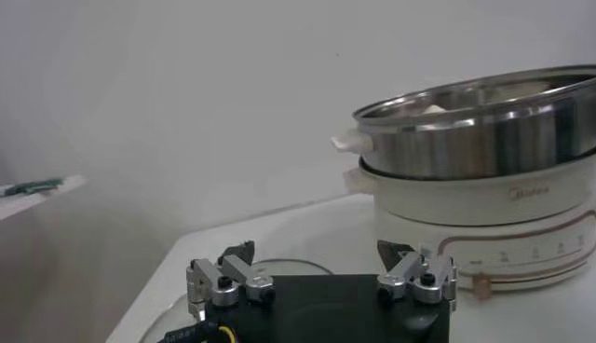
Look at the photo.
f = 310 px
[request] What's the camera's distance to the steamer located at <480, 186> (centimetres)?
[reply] 30.8 cm
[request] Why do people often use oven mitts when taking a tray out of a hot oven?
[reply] They protect the hands from being burned by the hot tray.
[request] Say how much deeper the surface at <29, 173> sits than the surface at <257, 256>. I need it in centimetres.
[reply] 12.3 cm
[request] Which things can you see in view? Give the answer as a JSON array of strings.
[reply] ["white electric cooker", "metal steamer pot", "round clear lid", "white table", "gripper", "wall"]
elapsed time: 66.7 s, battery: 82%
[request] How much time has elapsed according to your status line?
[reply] 66.7 s
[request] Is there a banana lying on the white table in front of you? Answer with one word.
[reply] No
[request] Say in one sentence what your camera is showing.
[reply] A white electric cooker with a metal steamer pot on top stands on a white table by a plain wall, with a gripper at the bottom of the view and a round clear lid partly hidden behind it.
